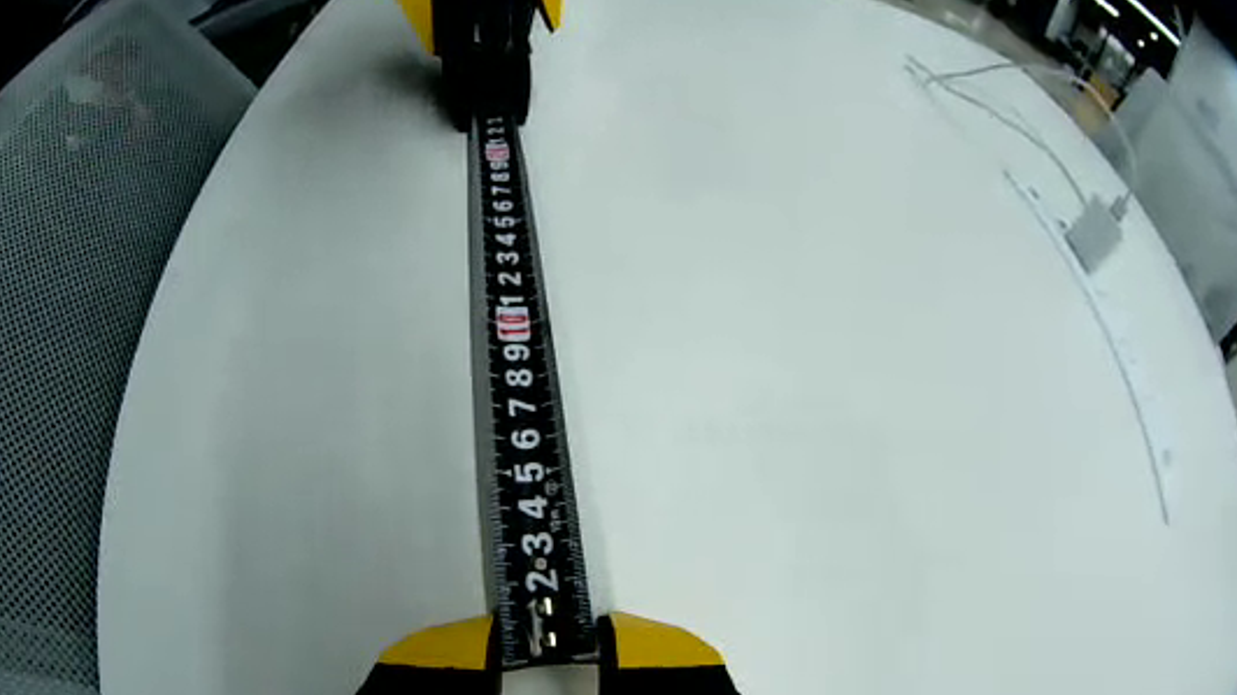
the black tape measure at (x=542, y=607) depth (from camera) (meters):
0.111
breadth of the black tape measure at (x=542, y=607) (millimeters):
25
